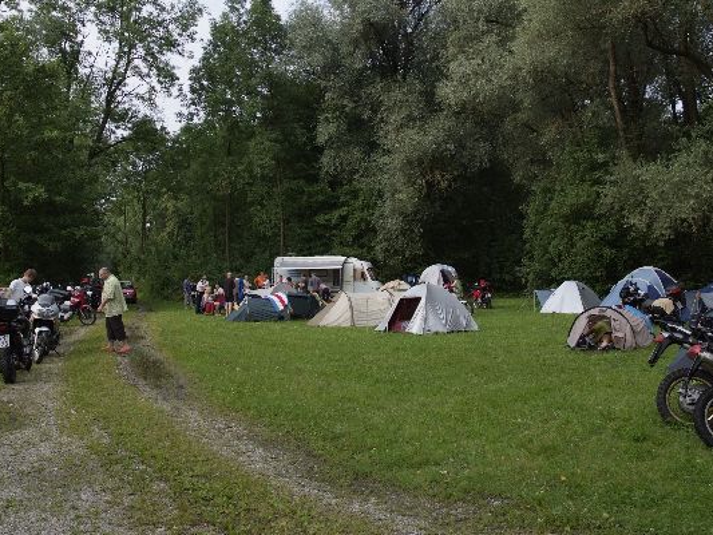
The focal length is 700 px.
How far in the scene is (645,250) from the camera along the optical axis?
23892 mm

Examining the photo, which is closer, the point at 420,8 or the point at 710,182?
the point at 710,182

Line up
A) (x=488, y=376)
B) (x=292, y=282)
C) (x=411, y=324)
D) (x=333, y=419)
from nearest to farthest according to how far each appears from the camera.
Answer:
(x=333, y=419)
(x=488, y=376)
(x=411, y=324)
(x=292, y=282)

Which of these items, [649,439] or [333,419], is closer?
[649,439]

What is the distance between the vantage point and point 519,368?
428 inches

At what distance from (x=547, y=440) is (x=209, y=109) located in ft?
104

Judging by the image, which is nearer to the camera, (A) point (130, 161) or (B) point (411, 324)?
(B) point (411, 324)

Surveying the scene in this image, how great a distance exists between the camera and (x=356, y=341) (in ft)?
48.6

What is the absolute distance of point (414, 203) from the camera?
2882 cm

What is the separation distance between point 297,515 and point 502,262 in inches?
1156

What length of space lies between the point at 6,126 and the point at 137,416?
63.3 ft

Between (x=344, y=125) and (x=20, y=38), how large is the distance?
13.7m

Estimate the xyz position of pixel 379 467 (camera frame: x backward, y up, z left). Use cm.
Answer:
(-617, -177, -20)

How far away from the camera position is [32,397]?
918cm

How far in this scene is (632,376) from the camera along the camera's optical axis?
32.2 feet

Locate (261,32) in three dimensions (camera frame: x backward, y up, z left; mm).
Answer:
(-34946, 11782, 4768)

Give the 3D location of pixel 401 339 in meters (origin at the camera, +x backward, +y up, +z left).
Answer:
(-15.04, -1.54, -0.98)

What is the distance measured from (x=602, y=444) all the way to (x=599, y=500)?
1.47m

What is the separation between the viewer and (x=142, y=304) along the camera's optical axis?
105 ft

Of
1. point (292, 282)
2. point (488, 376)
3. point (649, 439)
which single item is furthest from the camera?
point (292, 282)

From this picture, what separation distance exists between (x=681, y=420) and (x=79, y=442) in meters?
6.00

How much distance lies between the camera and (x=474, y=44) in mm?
25646

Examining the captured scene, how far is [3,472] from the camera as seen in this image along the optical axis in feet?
19.3
